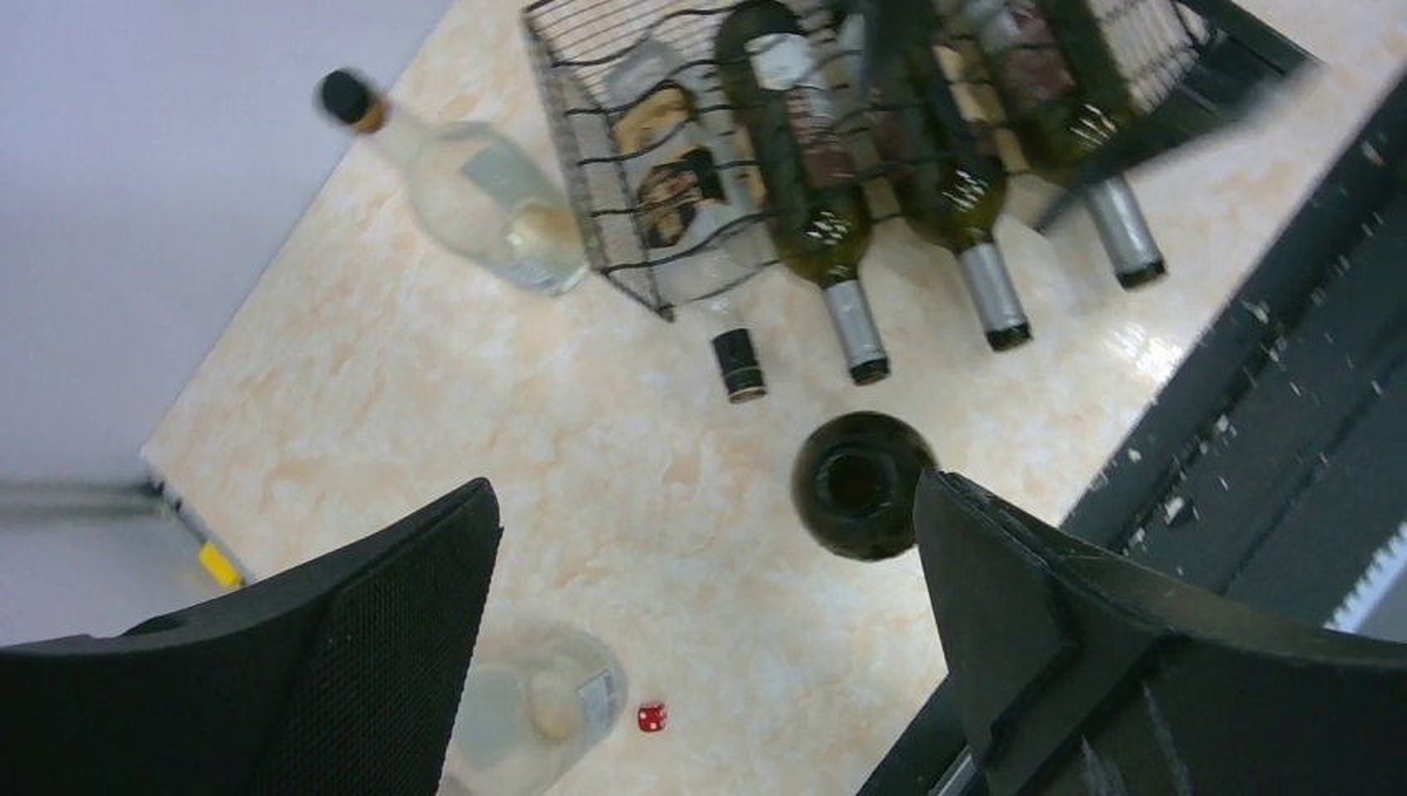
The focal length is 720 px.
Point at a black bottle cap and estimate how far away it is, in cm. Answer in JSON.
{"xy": [740, 368], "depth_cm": 49.9}
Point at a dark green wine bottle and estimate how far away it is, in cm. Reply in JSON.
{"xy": [1052, 65], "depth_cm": 45.7}
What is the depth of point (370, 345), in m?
0.655
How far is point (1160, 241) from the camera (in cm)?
50.5
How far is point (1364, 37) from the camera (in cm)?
49.1
